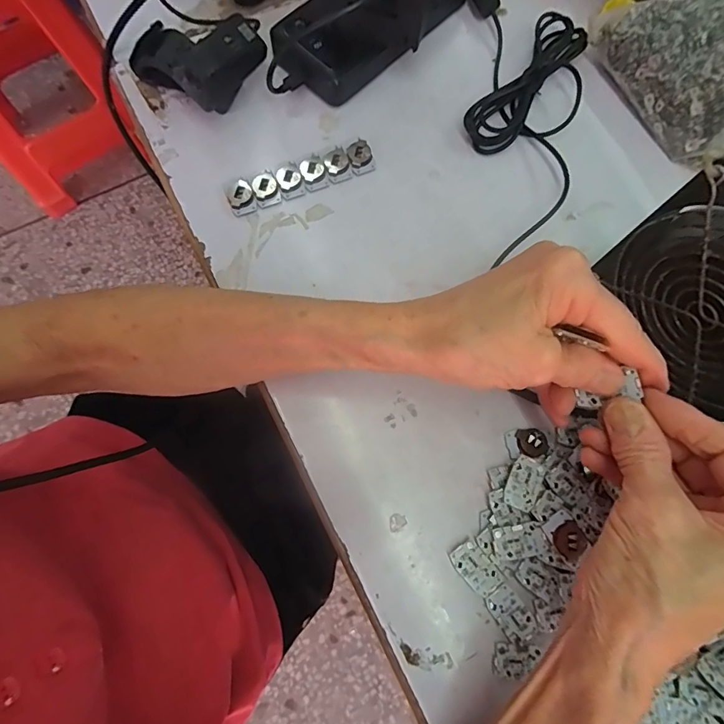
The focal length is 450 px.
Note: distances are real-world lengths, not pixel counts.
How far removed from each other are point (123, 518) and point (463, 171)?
1.192 feet

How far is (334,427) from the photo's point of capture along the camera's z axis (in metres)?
0.28

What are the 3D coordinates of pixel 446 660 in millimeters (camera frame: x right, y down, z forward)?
(46, 164, 246)

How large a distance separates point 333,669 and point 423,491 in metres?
0.88

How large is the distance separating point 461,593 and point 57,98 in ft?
5.63

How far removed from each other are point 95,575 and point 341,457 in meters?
0.20

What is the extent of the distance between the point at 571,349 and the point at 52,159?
4.217ft

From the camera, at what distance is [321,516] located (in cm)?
26.4

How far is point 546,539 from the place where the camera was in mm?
251

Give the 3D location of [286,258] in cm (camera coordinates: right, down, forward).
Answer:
(-5.2, -7.1, 30.7)

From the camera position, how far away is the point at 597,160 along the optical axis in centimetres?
33.5

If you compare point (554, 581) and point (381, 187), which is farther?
point (381, 187)

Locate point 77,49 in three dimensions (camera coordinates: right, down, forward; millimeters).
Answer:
(-604, -664, 949)

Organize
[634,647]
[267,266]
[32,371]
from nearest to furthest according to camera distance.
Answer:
1. [634,647]
2. [32,371]
3. [267,266]

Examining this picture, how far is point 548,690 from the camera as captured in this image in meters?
0.20

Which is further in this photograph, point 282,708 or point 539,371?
point 282,708

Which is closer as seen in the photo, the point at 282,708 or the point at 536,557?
the point at 536,557

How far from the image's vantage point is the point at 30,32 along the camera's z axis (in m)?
1.14

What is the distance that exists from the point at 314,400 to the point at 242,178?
16.6 cm

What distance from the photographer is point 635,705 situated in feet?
0.56

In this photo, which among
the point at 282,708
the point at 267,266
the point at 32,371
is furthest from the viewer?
the point at 282,708

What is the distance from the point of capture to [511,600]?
9.82 inches

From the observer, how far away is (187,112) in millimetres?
335
